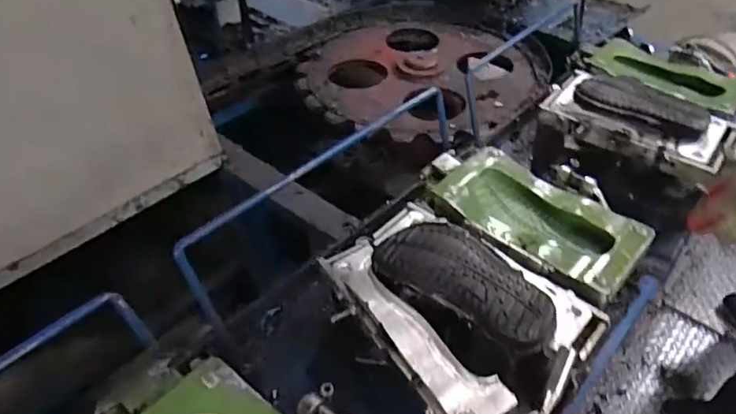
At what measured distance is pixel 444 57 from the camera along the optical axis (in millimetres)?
1550

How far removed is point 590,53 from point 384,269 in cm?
81.2

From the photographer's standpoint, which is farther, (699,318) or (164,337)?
(699,318)

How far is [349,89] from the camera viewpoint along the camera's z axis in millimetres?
1460

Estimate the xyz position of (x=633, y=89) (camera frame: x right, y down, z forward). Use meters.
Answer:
(0.551, -0.242, 1.047)

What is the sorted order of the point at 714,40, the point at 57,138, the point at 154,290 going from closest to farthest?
the point at 57,138 → the point at 154,290 → the point at 714,40

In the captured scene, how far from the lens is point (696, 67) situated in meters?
1.16

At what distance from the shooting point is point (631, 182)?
115.9cm

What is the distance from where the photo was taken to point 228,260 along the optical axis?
156.0 centimetres

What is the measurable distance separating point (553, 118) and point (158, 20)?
0.80 m

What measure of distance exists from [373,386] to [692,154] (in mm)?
725

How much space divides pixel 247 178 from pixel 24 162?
46.2 cm

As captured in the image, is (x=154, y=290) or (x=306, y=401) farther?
(x=154, y=290)

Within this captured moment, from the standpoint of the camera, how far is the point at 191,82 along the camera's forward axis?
1242 millimetres

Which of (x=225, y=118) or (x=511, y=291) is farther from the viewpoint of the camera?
(x=225, y=118)

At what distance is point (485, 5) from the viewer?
6.017 ft

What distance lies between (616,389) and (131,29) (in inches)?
56.64

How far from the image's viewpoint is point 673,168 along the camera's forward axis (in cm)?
93.3

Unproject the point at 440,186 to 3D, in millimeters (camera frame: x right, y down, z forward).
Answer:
(129, -33, 906)

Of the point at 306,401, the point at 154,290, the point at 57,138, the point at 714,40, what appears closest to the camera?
the point at 306,401

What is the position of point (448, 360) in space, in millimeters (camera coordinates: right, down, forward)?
(105, 196, 657)

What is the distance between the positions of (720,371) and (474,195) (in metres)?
1.10

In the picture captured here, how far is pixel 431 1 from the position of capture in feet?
6.12
